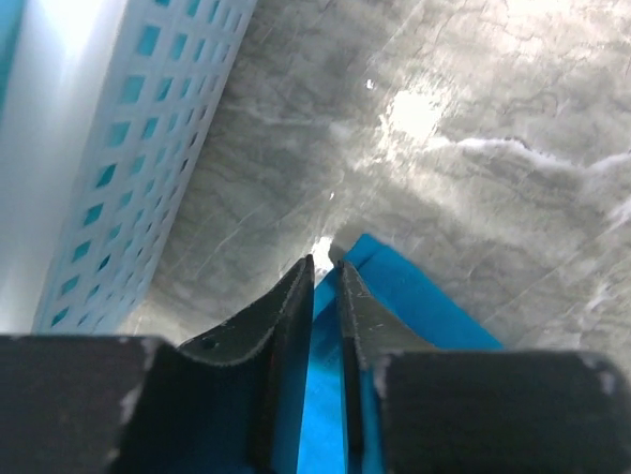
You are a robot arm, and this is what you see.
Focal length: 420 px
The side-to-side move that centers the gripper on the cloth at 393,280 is 25 millimetres right.
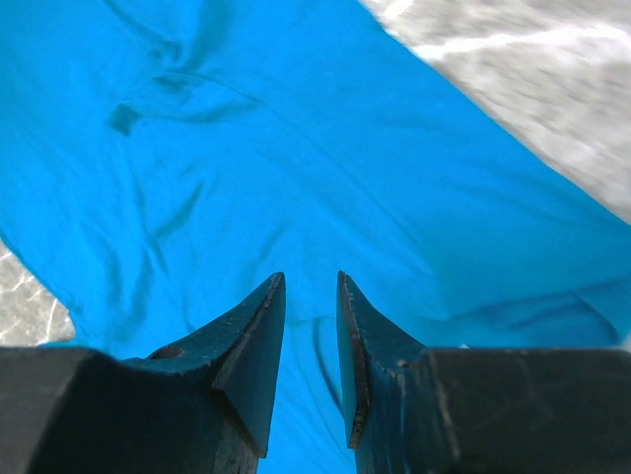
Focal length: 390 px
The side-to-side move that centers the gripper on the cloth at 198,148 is 74 millimetres left.
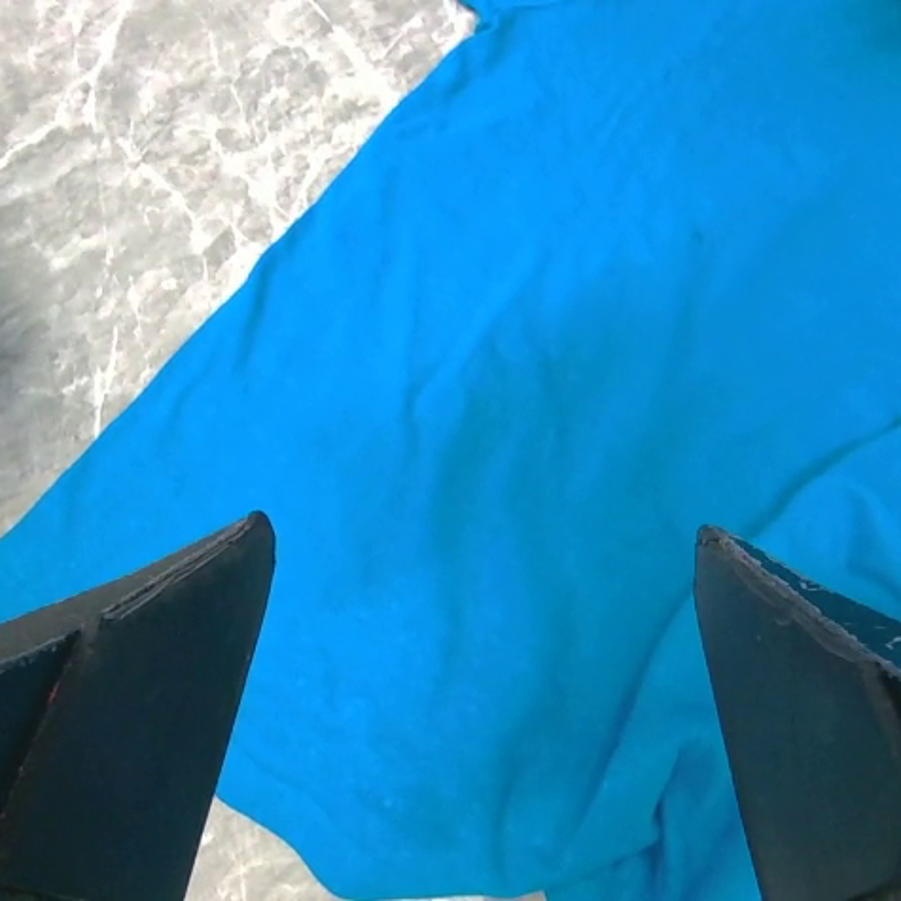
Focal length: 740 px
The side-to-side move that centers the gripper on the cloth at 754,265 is 122 millimetres right.
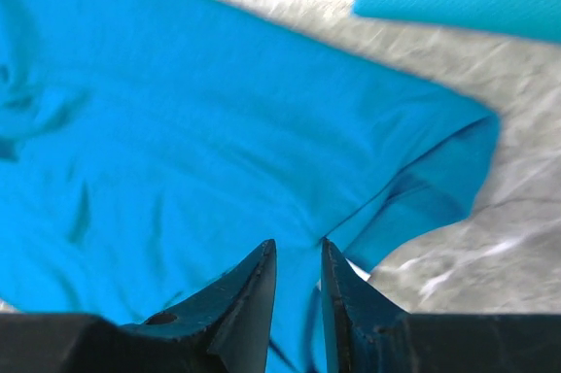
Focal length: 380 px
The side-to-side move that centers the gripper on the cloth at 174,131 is 71 millimetres left.
